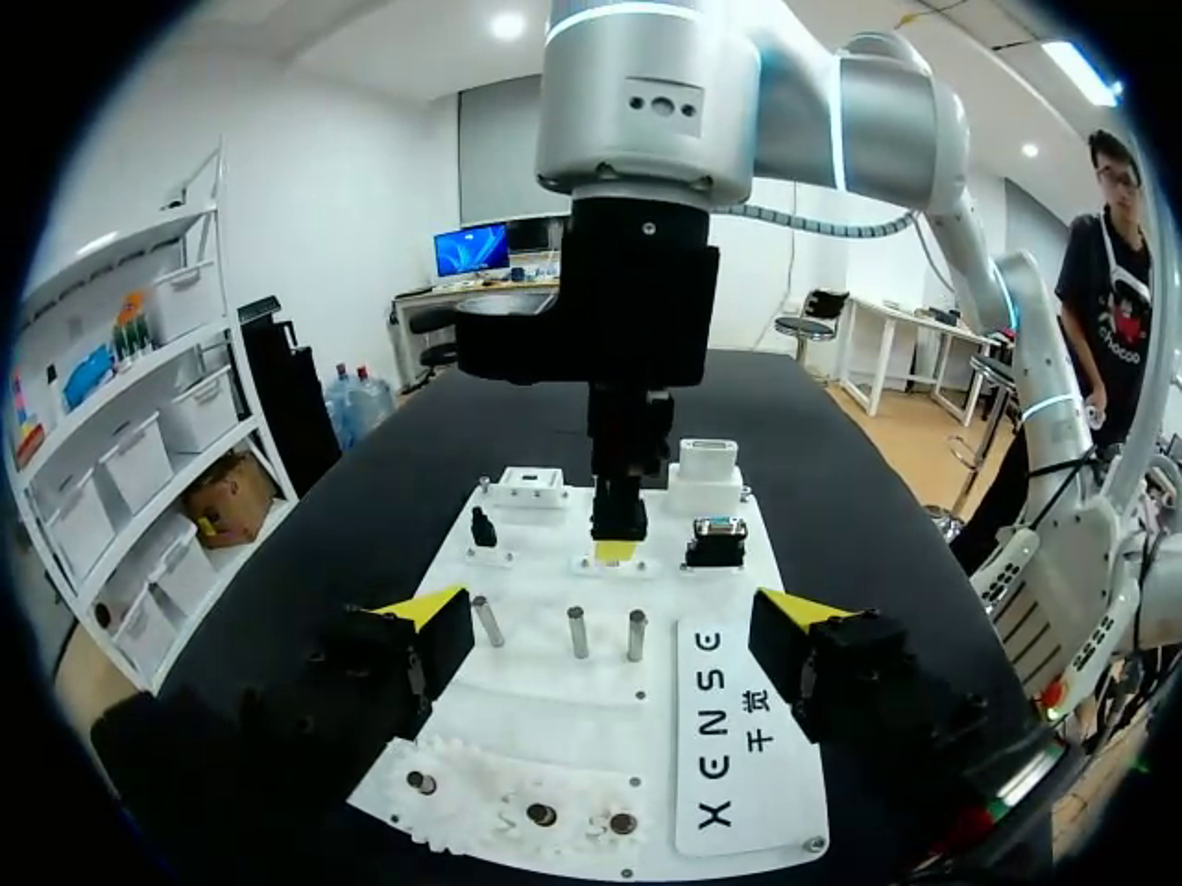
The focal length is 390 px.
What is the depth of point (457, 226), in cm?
283.3
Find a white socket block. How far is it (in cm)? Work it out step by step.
Pixel: (708, 460)
Opposite edges: (679, 459), (735, 462)
Apparent size = √((735 − 679)² + (462 − 459)²) = 56 px
True size ≈ 4.4 cm
Depth = focal length × true size / apparent size = 390 × 4.4 / 56 = 30.6 cm
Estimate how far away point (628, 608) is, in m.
0.231
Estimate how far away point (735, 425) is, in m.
0.468
